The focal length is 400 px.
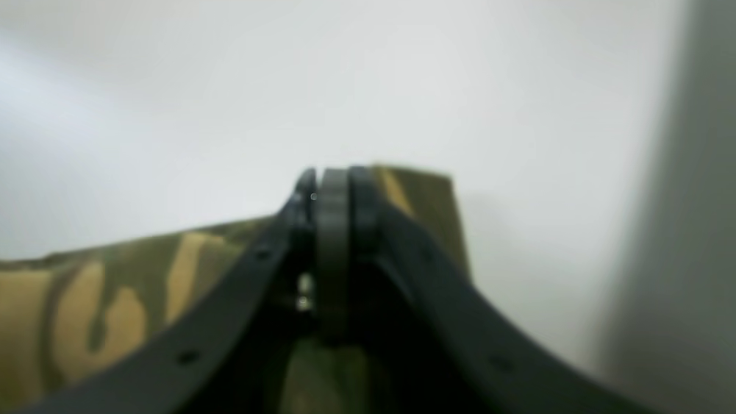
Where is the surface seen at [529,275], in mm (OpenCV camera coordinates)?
(54, 23, 140)

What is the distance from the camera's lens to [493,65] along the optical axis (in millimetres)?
156

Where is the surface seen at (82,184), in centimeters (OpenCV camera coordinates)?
(-14.6, -1.1, 19.7)

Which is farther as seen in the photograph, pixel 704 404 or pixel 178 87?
pixel 178 87

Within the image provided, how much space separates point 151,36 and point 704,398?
268mm

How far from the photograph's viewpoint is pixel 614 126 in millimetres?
143

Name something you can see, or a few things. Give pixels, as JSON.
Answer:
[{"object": "camouflage cloth", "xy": [53, 307]}]

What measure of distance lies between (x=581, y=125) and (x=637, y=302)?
0.201 feet

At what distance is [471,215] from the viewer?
0.149 m

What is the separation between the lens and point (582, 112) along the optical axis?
14.6 cm

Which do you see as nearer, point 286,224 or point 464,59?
point 286,224

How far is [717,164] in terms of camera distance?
134 millimetres

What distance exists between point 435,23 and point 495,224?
0.275 feet

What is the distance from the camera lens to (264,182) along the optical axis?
0.171 m

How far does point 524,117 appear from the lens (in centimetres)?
15.0

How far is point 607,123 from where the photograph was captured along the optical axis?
144mm

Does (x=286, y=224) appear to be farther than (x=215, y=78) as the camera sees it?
No

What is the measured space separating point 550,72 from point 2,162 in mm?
280
